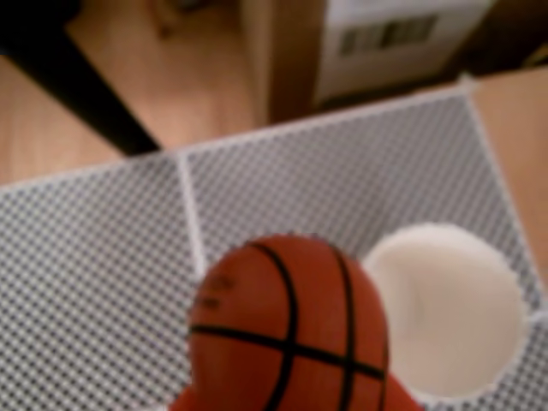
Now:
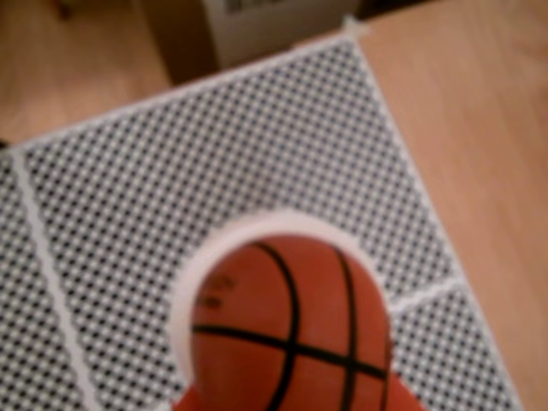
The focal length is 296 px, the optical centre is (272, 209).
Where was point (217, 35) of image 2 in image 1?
[323, 72]
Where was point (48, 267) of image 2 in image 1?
[197, 249]
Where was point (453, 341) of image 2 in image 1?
[535, 368]
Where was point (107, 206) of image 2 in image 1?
[248, 207]
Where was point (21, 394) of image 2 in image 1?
[158, 354]
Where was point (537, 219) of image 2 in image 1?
out of view
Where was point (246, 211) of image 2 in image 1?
[361, 225]
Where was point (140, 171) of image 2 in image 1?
[278, 181]
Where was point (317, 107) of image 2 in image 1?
[431, 146]
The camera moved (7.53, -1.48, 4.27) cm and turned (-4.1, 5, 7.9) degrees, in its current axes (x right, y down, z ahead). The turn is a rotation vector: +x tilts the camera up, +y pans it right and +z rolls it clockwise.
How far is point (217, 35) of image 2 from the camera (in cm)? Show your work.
Match in image 1: (323, 72)
Lens distortion: small
Without the rotation = (323, 72) rotated by (4.1, -5, -7.9) degrees = (277, 43)
Disparity in x = 277 - 217 = 60 px
Pixels from centre = 277 - 272 = 5 px
Depth = (focal length · move right - pixels from centre · move ahead) / disparity = (296 · 7.53 - 5 · 4.27) / 60 = (2228.88 - 21.35) / 60 = 2207.53 / 60 = 36.8 cm
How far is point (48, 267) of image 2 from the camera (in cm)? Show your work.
Match in image 1: (197, 249)
Lens distortion: small
Without the rotation = (197, 249) rotated by (4.1, -5, -7.9) degrees = (175, 240)
Disparity in x = 175 - 48 = 127 px
Pixels from centre = 175 - 272 = -97 px
Depth = (focal length · move right - pixels from centre · move ahead) / disparity = (296 · 7.53 - (-97) · 4.27) / 127 = (2228.88 - (-414.19)) / 127 = 2643.07 / 127 = 20.8 cm
